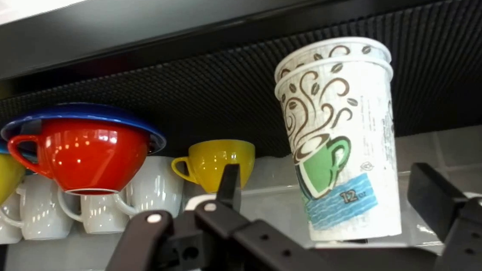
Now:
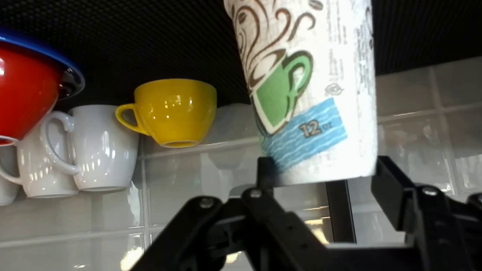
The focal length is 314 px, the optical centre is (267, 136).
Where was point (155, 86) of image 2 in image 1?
[208, 145]
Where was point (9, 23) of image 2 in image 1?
[124, 107]
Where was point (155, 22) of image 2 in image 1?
[225, 106]
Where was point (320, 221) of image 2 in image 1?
hidden
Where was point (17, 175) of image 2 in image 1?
[79, 212]
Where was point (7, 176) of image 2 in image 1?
[71, 214]
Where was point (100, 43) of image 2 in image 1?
[180, 118]
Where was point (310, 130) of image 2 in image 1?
[349, 197]
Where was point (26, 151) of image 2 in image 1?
hidden
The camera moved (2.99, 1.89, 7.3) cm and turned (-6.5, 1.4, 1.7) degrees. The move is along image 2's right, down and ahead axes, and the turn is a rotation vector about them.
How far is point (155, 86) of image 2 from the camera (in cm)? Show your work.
Match in image 1: (208, 145)
Lens distortion: small
With the camera's turn undone = (208, 145) rotated by (6.5, -1.4, -1.7) degrees = (200, 111)
Disparity in x = 200 - 155 = 45 px
Pixels from centre = 200 - 267 = -67 px
Depth = (focal length · move right - pixels from centre · move ahead) / disparity = (314 · 2.99 - (-67) · 7.3) / 45 = (938.86 - (-489.1)) / 45 = 1427.96 / 45 = 31.7 cm
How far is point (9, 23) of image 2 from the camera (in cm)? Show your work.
Match in image 1: (124, 107)
Lens distortion: small
With the camera's turn undone = (124, 107) rotated by (6.5, -1.4, -1.7) degrees = (111, 75)
Disparity in x = 111 - 9 = 102 px
Pixels from centre = 111 - 267 = -156 px
Depth = (focal length · move right - pixels from centre · move ahead) / disparity = (314 · 2.99 - (-156) · 7.3) / 102 = (938.86 - (-1138.8)) / 102 = 2077.66 / 102 = 20.4 cm
